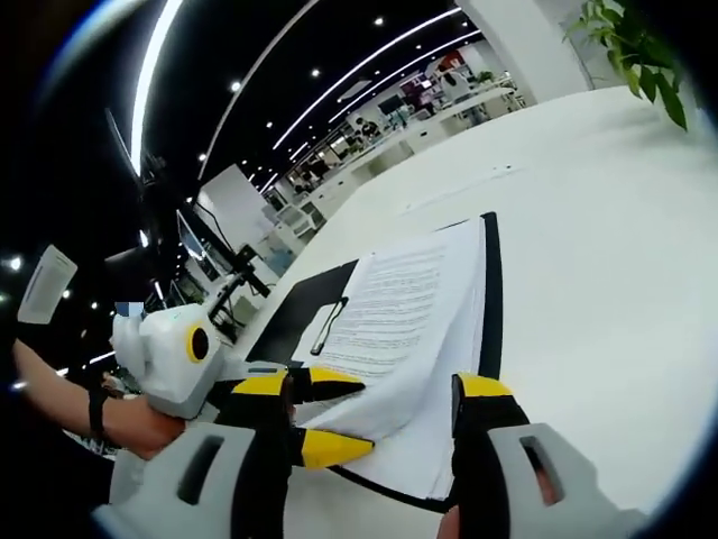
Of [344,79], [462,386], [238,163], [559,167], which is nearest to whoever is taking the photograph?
[462,386]

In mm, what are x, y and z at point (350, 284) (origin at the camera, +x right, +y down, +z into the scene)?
(-27, 15, 368)

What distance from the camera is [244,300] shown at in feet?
6.18

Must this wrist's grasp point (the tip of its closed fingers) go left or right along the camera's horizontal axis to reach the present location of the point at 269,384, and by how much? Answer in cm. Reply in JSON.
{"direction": "left", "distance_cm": 4.7}

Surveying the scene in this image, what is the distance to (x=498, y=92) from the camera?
149.4cm

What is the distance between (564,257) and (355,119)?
6.12m

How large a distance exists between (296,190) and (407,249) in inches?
209.00

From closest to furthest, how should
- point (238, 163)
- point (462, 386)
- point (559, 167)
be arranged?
point (462, 386) < point (559, 167) < point (238, 163)

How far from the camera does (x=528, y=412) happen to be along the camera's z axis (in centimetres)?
10.2

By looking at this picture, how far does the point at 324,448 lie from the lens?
124 mm

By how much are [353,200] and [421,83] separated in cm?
459.0

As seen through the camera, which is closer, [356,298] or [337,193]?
[356,298]

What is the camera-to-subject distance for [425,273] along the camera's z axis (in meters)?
0.27

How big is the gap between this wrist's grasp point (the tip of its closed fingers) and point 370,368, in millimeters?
85

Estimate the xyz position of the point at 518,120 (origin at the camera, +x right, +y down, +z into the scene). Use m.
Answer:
(0.472, -0.482, 0.512)

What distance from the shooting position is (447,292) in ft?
0.72

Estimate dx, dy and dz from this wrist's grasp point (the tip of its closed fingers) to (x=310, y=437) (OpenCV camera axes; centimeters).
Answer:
(-4.3, 4.7, 0.4)

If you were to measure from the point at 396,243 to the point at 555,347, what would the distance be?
0.28m

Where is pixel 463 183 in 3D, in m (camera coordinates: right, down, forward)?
(0.184, -0.175, 0.406)

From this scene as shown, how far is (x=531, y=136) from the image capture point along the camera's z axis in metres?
0.38

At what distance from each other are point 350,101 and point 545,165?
629.3 cm

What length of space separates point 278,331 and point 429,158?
27.86 inches

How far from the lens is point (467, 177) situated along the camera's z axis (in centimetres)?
41.8

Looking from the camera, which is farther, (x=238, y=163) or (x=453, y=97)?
(x=238, y=163)

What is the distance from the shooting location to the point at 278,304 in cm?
56.4

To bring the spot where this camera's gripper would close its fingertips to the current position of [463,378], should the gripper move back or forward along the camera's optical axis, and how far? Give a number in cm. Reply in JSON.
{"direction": "back", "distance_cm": 3.2}
